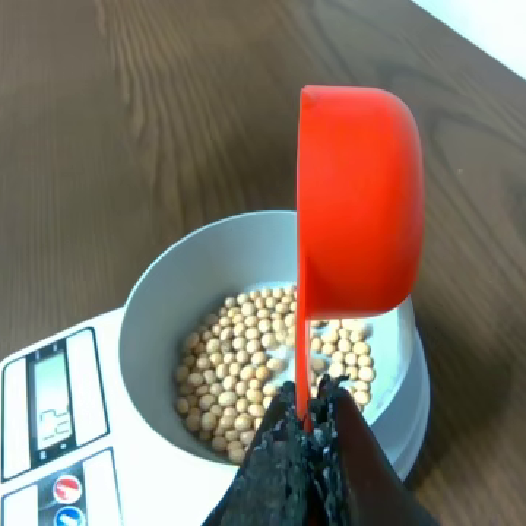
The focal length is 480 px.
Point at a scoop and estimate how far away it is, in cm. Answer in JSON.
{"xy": [358, 154], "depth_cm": 11.0}
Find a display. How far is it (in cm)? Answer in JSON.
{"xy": [50, 382], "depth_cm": 25.4}
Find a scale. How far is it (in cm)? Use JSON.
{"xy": [89, 469], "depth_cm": 22.2}
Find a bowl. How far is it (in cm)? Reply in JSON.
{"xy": [233, 257], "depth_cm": 23.7}
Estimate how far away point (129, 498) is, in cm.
21.1
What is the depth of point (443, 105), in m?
0.423
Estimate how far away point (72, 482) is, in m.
0.220
